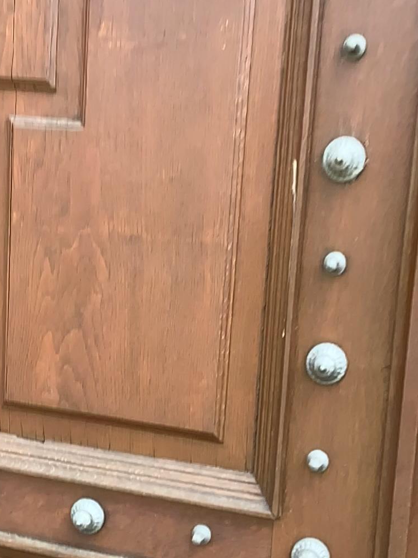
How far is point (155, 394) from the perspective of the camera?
145cm

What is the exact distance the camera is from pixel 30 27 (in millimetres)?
1463

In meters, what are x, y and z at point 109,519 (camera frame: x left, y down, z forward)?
(0.17, 0.40, 1.48)

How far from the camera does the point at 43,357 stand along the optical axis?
59.2 inches

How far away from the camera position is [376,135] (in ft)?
4.28

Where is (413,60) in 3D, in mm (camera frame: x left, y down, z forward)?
(-291, -309, 1286)

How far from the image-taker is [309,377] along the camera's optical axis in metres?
1.36

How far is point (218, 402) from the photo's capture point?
142 cm

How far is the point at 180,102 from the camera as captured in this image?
1400 mm

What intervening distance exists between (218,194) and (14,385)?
0.49 meters

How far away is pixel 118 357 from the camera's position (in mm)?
1462

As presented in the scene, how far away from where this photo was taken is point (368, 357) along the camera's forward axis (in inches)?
52.3

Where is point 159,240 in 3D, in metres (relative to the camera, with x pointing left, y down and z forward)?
(0.08, -0.06, 1.43)
